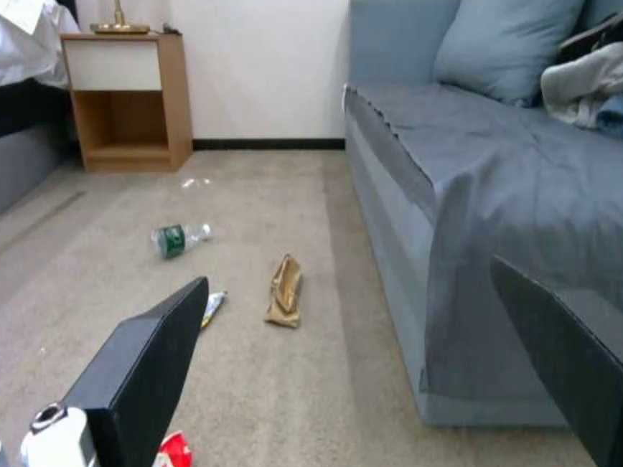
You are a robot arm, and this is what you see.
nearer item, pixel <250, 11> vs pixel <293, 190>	Pixel <293, 190>
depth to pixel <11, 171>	1.30 metres
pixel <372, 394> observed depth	0.63 metres
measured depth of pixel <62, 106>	1.65 metres
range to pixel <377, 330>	0.77 metres
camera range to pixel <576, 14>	0.99 metres
